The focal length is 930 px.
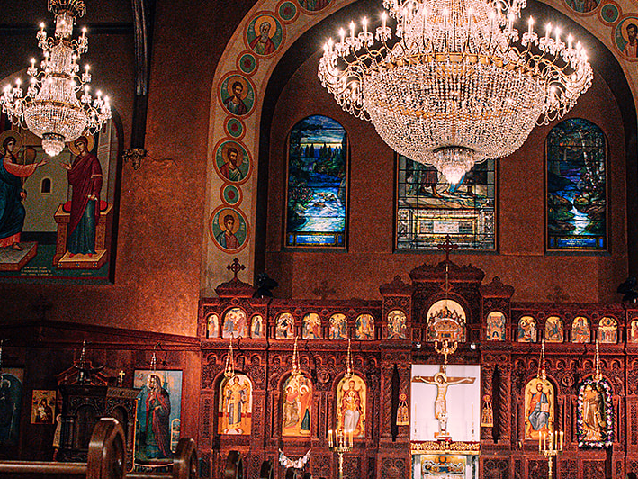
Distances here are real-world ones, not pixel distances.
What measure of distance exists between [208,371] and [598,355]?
21.5 feet

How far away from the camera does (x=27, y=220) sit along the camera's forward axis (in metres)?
16.5

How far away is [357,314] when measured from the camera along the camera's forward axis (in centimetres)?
1582

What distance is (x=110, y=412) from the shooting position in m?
13.4

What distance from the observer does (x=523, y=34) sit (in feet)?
57.7

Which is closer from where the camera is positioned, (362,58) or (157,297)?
(362,58)

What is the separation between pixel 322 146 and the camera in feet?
60.0

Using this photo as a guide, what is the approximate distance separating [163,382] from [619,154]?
9.52 m

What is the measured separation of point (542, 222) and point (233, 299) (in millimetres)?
6087

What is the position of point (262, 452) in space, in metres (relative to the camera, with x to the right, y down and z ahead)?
(-0.92, 3.49, 15.21)

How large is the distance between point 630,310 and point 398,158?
214 inches

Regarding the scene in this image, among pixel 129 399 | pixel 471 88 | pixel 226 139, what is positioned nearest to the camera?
pixel 471 88

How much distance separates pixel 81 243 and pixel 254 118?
3736 mm

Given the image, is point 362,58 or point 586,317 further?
point 586,317

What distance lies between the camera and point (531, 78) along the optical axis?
9.85 meters

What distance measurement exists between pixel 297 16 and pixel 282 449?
7797 mm

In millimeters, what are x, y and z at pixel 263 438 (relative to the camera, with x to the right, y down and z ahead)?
(-906, 3292, 15316)

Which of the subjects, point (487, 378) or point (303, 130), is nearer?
point (487, 378)

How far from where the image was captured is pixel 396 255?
17.6 meters

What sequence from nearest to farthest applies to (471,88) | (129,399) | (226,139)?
(471,88) < (129,399) < (226,139)

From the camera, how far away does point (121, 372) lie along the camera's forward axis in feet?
50.2

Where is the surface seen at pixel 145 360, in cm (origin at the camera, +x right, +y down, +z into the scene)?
(-282, 200, 1548)

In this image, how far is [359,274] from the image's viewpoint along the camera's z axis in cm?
1753
